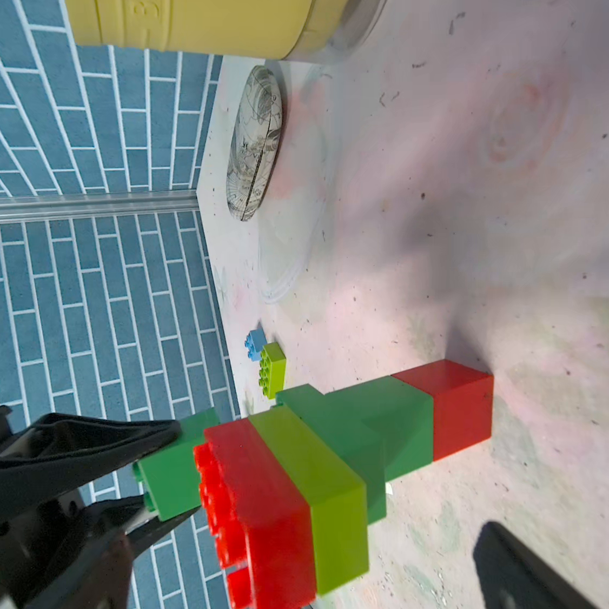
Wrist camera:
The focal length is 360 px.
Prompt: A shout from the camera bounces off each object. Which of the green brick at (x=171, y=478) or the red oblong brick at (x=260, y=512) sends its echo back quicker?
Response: The red oblong brick

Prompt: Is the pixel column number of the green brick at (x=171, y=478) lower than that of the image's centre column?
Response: Yes

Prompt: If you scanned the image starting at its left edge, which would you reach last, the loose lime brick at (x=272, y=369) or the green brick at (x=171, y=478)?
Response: The loose lime brick

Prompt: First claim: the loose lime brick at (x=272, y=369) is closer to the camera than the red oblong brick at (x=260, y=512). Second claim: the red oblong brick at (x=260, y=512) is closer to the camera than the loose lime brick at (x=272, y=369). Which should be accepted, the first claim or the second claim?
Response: The second claim

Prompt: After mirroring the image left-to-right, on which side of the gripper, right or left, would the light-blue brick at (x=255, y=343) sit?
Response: Right

